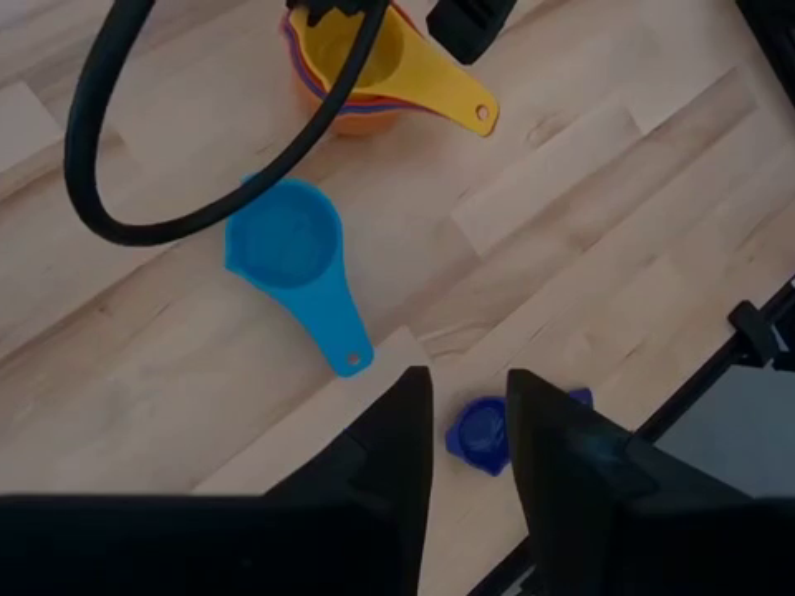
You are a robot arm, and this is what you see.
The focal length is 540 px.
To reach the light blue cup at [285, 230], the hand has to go left.
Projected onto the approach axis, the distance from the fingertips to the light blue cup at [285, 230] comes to 254 mm.
